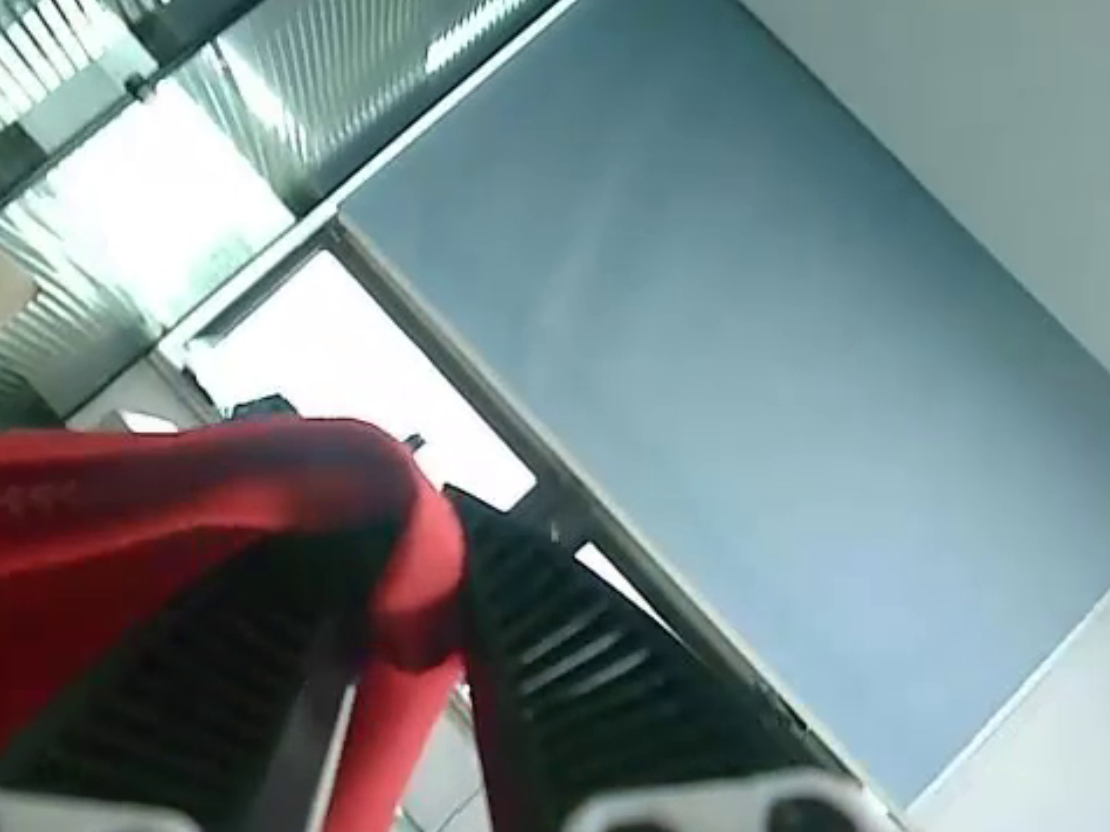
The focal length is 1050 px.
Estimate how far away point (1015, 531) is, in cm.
213.8
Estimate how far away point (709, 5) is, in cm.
213.8
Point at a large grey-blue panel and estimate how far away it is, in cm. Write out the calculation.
Position in the image: (741, 326)
Opposite edges: (493, 78), (1057, 642)
Apparent size = √((1057 − 493)² + (642 − 78)²) = 798 px
True size ≈ 161.4 cm
Depth = focal length × true size ÷ apparent size = 1050 × 161.4 ÷ 798 = 212.4 cm
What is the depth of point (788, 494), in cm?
214.3
